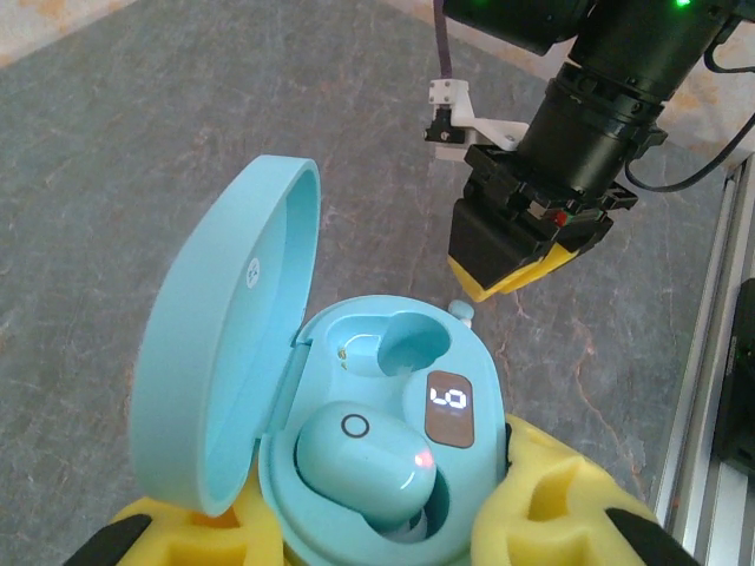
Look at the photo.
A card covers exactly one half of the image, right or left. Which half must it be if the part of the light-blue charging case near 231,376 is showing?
right

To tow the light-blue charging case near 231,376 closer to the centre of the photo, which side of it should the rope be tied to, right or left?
right

